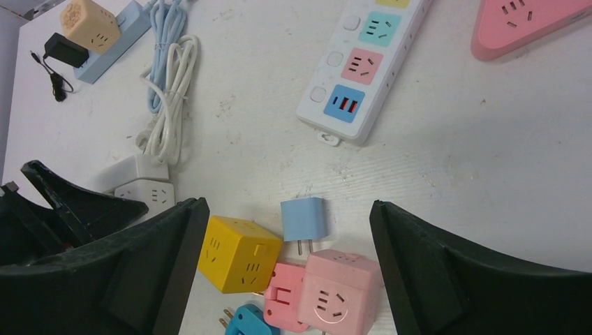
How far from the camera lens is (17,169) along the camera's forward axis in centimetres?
62.2

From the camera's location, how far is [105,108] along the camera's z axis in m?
0.527

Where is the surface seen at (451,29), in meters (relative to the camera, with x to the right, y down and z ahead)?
(0.160, -0.140, 0.305)

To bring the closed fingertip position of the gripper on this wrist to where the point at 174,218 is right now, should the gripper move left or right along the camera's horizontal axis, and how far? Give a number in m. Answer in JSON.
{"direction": "left", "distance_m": 0.041}

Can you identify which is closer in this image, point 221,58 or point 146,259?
point 146,259

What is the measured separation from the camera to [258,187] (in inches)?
14.55

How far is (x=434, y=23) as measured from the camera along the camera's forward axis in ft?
1.026

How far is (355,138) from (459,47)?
137 mm

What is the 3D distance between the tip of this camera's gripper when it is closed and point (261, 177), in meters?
0.224

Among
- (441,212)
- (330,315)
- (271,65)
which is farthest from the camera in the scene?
(271,65)

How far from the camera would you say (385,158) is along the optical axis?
12.26 inches

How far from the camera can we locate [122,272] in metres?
0.077

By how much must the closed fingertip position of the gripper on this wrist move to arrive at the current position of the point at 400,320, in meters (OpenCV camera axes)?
(0.042, 0.038, -0.039)

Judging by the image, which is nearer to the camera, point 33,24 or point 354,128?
point 354,128

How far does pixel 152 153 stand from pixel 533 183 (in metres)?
0.428

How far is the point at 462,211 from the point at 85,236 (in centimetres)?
35.3

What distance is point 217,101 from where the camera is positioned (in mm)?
420

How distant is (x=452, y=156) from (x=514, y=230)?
3.16 inches

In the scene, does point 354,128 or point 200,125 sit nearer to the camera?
point 354,128

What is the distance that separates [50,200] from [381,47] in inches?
13.68

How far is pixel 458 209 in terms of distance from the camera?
10.88 inches

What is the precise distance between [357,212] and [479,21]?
209mm

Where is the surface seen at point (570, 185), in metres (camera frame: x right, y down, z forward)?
(0.226, 0.016, 0.245)

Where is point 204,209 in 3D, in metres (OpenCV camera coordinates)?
(-0.044, 0.021, 0.150)

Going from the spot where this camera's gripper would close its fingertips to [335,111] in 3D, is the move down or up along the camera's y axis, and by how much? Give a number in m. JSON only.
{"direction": "up", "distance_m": 0.075}

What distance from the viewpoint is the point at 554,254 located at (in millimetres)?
242

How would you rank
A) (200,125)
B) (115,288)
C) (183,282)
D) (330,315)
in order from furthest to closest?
(200,125) → (330,315) → (183,282) → (115,288)
